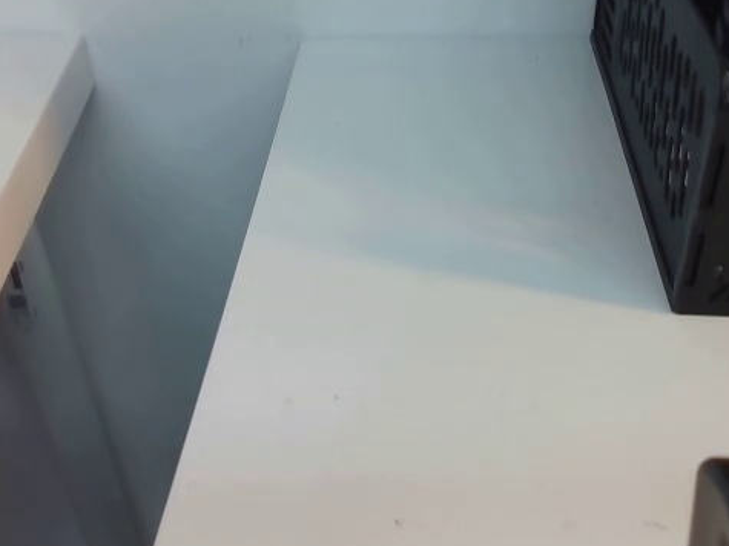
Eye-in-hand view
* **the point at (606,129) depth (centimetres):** 48.1
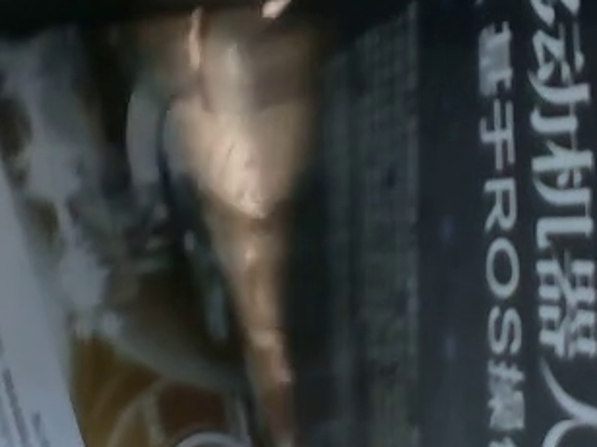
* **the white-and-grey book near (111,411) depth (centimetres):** 31.5
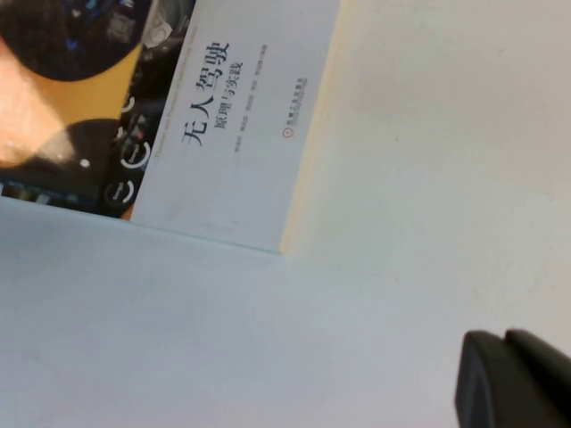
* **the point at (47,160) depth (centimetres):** 37.7
